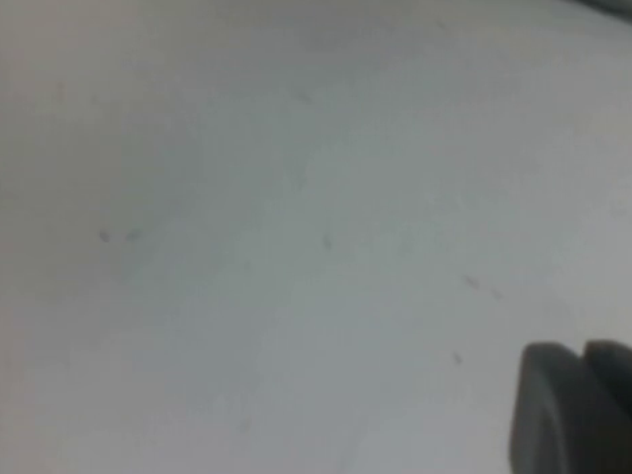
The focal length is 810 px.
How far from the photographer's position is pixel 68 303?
0.949 feet

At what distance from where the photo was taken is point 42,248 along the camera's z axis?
289 mm

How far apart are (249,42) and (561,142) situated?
0.340ft

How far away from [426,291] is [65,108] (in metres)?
0.140

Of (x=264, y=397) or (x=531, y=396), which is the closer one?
(x=531, y=396)

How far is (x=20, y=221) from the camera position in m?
0.289

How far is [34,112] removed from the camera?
0.284 m

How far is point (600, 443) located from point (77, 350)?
0.803ft

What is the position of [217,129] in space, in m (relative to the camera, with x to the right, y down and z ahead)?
(-0.033, -0.036, 0.275)

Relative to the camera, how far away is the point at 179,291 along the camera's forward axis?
28.2 cm

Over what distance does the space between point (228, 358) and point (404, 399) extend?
6.2 cm

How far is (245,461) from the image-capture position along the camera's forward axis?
0.283 m

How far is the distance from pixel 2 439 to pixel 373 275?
0.153 meters

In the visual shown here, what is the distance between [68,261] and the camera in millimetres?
288

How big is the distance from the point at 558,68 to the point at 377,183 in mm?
64

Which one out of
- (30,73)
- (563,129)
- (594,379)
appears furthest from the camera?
(30,73)

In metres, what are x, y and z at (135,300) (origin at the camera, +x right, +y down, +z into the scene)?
(-0.064, 0.023, 0.285)

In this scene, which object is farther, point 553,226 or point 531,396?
point 553,226

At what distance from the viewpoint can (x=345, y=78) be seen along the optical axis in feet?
0.873

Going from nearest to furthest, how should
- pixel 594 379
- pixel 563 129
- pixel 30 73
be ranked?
pixel 594 379 → pixel 563 129 → pixel 30 73

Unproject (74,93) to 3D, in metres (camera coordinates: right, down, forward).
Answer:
(-0.084, -0.050, 0.281)

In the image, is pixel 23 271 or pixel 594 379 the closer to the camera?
pixel 594 379

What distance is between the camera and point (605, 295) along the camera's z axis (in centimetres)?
26.0
